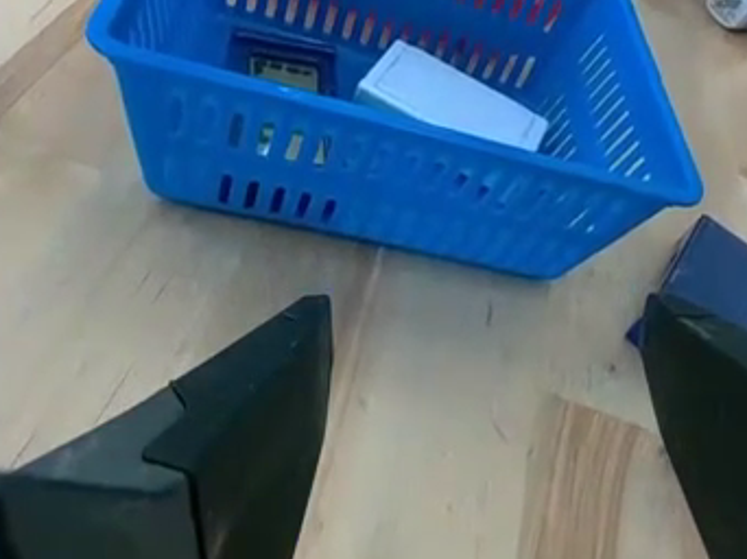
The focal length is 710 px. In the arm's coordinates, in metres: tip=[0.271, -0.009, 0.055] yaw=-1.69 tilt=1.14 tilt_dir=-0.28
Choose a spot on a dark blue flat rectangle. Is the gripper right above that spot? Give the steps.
Dark blue flat rectangle: pixel (721, 274)
Where the gripper would land: (364, 494)
Error right in the picture ≈ 0.108 m
Error up in the picture ≈ 0.078 m
Picture right, in the arm's axes = (cos(yaw), sin(yaw)) = (cos(-1.69), sin(-1.69)) = (-0.119, -0.993)
Picture up, in the arm's axes = (-sin(yaw), cos(yaw)) = (0.993, -0.119)
Move = error right × picture right + error up × picture up = 0.108 × (-0.119, -0.993) + 0.078 × (0.993, -0.119) = (0.065, -0.117) m
New position = tip + move = (0.271, -0.009) + (0.065, -0.117) = (0.336, -0.126) m
Length of the move = √(0.065² + (-0.117)²) = 0.134 m
Lined up (within 0.02 m)? 0.134 ≥ 0.02, so no
